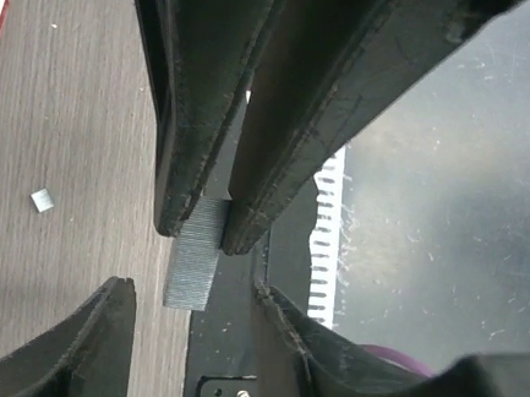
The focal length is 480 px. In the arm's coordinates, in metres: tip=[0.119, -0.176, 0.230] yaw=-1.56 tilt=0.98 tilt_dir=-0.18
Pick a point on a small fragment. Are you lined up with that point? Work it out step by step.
Small fragment: pixel (43, 201)
Spot straight below the gripper: (189, 288)
Gap right in the image ≈ -0.048 m
Gap up in the image ≈ 0.053 m
Image right, in the arm's axes = (cos(yaw), sin(yaw)) = (cos(-1.56), sin(-1.56)) = (0.011, -1.000)
Image up, in the arm's axes = (-sin(yaw), cos(yaw)) = (1.000, 0.011)
Move = gap right × image right + gap up × image up = -0.048 × (0.011, -1.000) + 0.053 × (1.000, 0.011) = (0.052, 0.049) m
Target = tip + move = (0.119, -0.176) + (0.052, 0.049) = (0.171, -0.127) m
Distance to move = √(0.052² + 0.049²) = 0.071 m
Lined up (within 0.02 m)? 0.071 ≥ 0.02, so no
